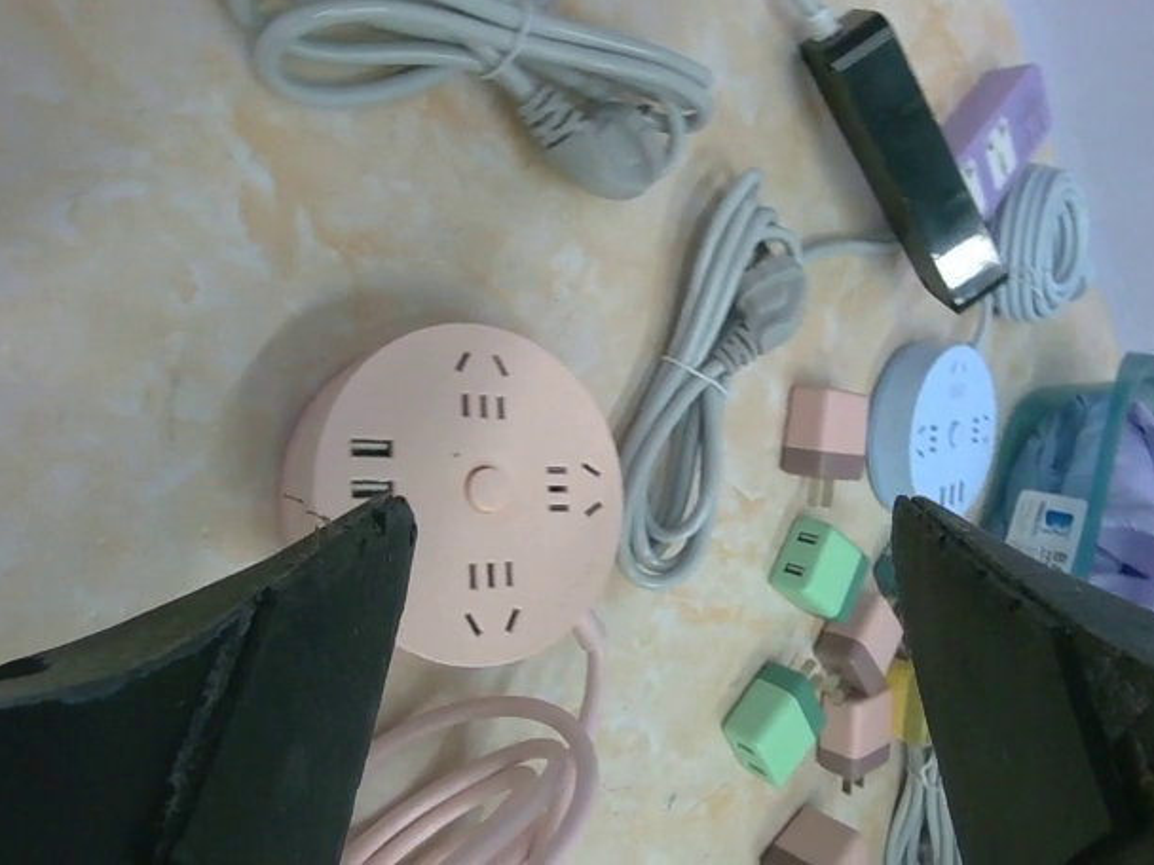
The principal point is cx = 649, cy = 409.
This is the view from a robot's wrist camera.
With the camera at the origin and axes x forward, y left, z up, what are the coordinates of the purple power strip in millimeters?
494, -210, 172
